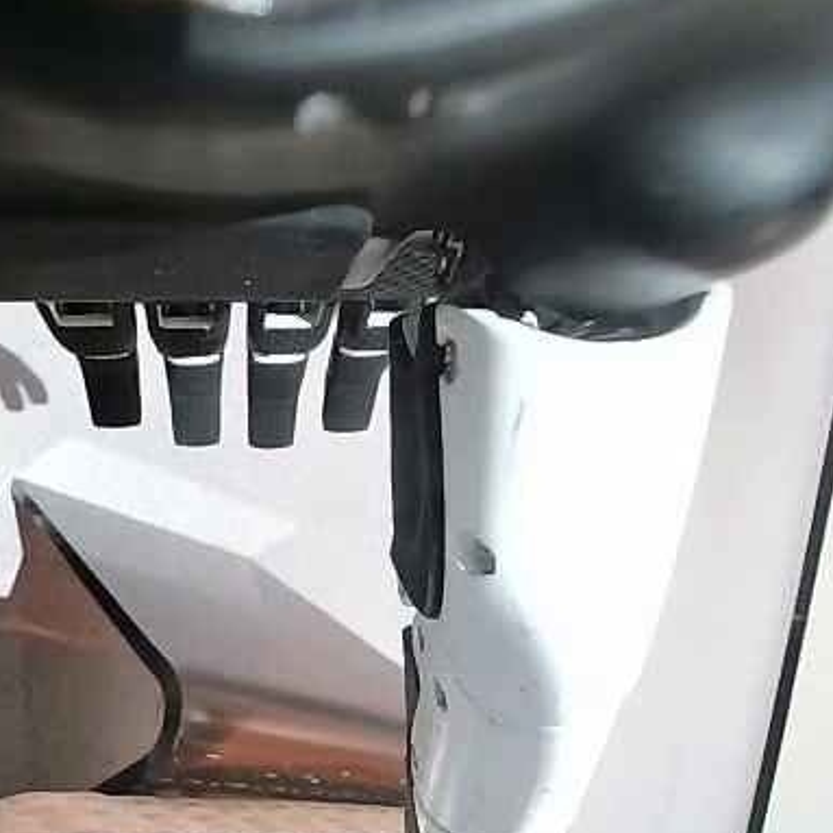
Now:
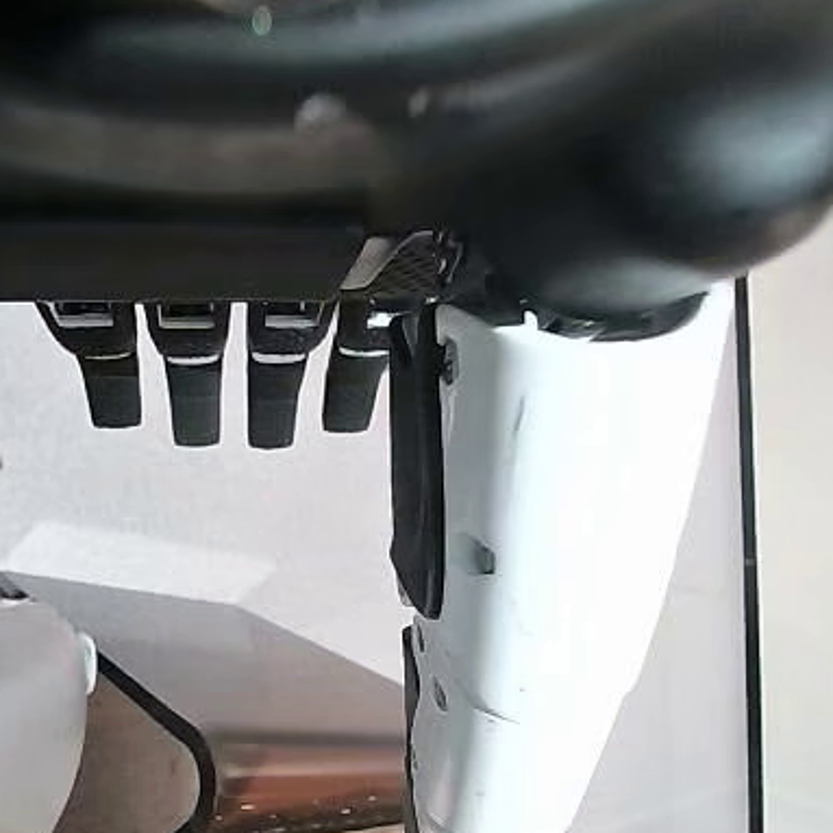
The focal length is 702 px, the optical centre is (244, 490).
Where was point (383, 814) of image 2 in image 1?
[355, 792]
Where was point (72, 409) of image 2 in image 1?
hidden
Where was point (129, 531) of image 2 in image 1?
[153, 464]
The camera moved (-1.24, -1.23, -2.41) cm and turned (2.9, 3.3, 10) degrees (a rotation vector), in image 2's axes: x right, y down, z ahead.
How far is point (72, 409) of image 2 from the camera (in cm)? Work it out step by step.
Same point in image 1: hidden, so can't triangulate
Depth ~ 64.4 cm
